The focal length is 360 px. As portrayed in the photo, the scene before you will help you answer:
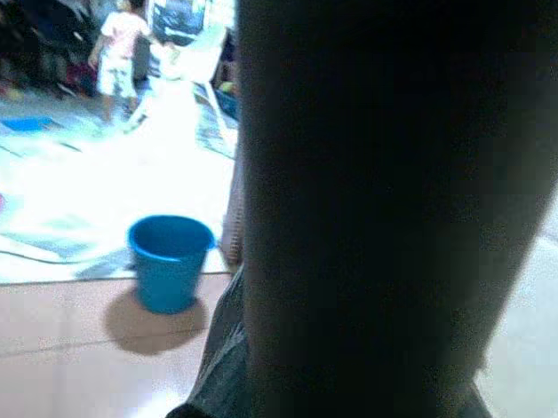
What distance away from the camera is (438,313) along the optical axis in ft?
0.230

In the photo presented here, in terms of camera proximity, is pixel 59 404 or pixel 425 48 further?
pixel 59 404

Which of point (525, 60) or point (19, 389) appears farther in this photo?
point (19, 389)

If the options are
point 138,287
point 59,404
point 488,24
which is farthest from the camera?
point 138,287

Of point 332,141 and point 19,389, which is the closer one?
point 332,141

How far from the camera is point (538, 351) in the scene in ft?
1.437

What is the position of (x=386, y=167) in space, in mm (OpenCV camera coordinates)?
(19, -7, 63)

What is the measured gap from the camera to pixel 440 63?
0.197ft

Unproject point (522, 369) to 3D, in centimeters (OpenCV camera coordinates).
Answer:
(30.5, 20.1, 45.4)

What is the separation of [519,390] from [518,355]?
0.043 meters

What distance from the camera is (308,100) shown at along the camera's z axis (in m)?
0.063

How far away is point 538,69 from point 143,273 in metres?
1.067

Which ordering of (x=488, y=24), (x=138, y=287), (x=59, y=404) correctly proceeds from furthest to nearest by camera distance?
(x=138, y=287) > (x=59, y=404) > (x=488, y=24)

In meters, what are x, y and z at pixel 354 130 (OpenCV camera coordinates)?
(0.013, -0.014, 0.063)

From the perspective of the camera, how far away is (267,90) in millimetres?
65

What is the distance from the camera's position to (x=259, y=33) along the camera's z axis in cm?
6.3

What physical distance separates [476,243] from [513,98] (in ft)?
0.085

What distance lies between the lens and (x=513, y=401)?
0.464 metres

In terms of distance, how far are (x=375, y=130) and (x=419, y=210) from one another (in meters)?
0.016

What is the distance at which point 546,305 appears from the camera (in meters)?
0.431

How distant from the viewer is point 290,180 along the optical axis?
66 mm

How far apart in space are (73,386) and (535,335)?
94.2cm
